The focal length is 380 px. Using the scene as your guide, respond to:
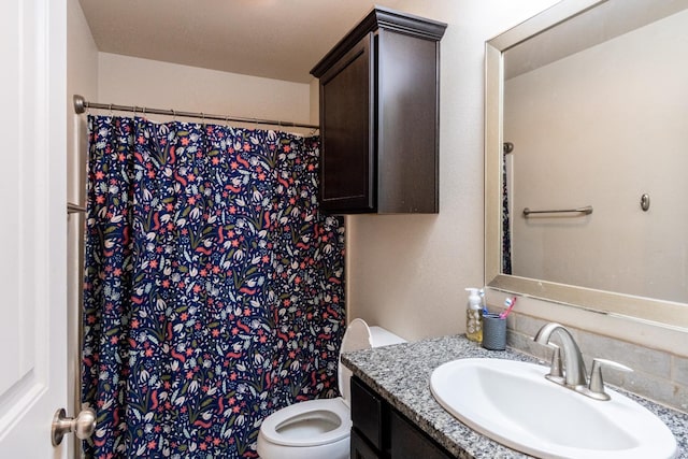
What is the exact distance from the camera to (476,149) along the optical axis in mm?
1376

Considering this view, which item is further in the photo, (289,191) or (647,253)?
(289,191)

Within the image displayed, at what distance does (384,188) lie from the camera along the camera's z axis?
4.72ft

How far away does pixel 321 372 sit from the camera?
2.29m

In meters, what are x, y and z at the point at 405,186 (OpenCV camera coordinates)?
(0.24, -0.17, 1.48)

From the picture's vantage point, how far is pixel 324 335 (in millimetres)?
2301

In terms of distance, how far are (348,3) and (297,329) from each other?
1.78m

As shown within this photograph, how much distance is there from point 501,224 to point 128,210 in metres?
1.72

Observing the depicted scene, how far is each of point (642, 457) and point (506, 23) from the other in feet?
4.08

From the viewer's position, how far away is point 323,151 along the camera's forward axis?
75.4 inches

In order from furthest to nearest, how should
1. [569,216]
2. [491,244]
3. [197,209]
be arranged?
[197,209] → [491,244] → [569,216]

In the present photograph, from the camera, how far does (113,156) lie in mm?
1852

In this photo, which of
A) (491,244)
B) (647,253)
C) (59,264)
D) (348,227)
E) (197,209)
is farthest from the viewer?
(348,227)

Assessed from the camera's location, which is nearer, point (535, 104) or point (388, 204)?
point (535, 104)

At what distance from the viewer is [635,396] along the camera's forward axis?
0.89 meters

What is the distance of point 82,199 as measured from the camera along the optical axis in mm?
1960

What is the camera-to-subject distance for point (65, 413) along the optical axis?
2.42 ft

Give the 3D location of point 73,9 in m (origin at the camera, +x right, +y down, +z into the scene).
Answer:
(-1.28, -1.04, 1.78)

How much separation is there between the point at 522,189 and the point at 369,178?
541mm

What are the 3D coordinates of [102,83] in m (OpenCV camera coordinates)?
(-1.54, -0.94, 2.41)

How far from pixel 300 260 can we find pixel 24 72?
1716 mm

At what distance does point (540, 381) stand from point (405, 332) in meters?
0.83

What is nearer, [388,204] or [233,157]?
[388,204]
